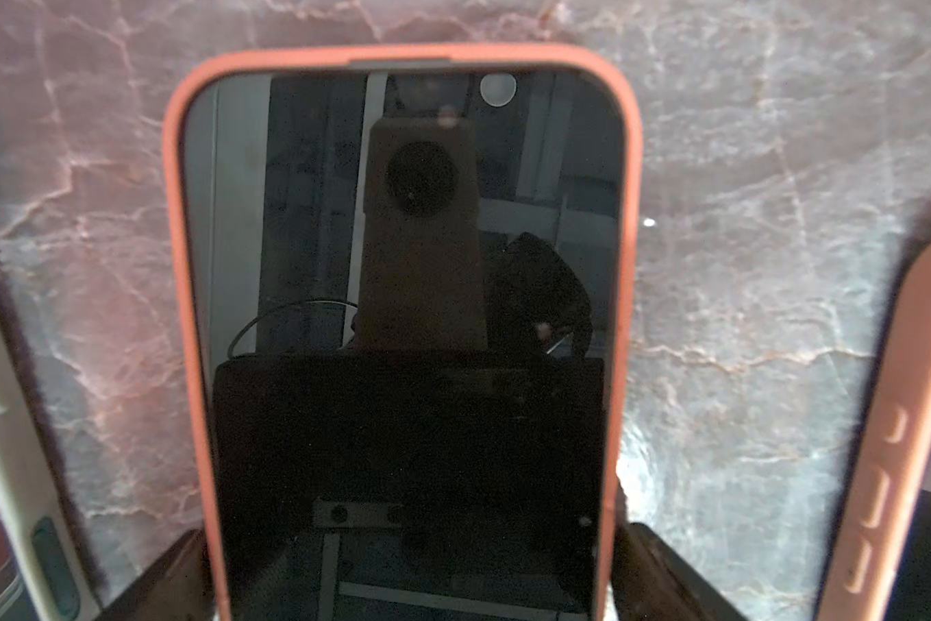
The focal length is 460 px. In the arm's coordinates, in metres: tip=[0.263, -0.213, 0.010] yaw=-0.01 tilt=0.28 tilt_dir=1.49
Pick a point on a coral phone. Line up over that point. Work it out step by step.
Coral phone: at (403, 304)
Spot straight below the gripper: (416, 546)
Error right in the picture ≈ -0.002 m
Error up in the picture ≈ 0.050 m
Picture right, in the arm's axes = (cos(yaw), sin(yaw)) = (cos(-0.01), sin(-0.01)) = (1.000, -0.010)
Picture up, in the arm's axes = (-sin(yaw), cos(yaw)) = (0.010, 1.000)
Move = error right × picture right + error up × picture up = -0.002 × (1.000, -0.010) + 0.050 × (0.010, 1.000) = (-0.002, 0.050) m
New position = tip + move = (0.263, -0.213) + (-0.002, 0.050) = (0.261, -0.163) m
Distance to move = √((-0.002)² + 0.050²) = 0.050 m
Already lined up (within 0.02 m)? 0.050 ≥ 0.02, so no
